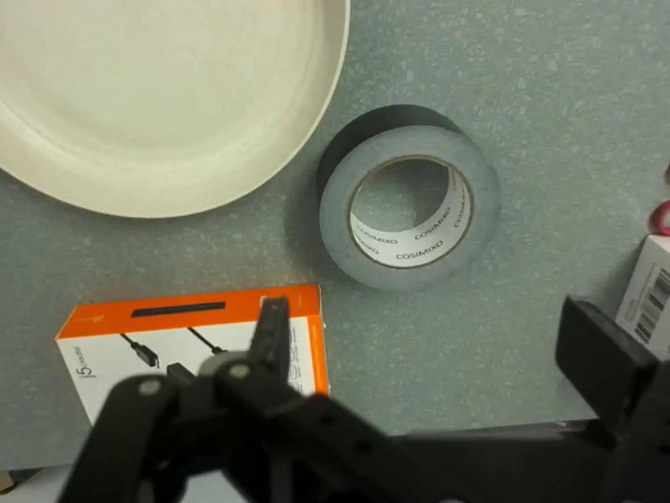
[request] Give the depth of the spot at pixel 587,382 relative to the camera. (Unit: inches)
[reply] 6
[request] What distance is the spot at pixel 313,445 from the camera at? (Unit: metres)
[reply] 0.09
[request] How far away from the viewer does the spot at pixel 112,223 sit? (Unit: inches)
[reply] 15
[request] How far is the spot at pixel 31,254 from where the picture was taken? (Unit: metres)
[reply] 0.38
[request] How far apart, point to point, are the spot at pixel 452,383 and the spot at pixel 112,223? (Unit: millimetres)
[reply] 324
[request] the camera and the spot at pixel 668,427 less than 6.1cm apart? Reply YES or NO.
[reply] NO.
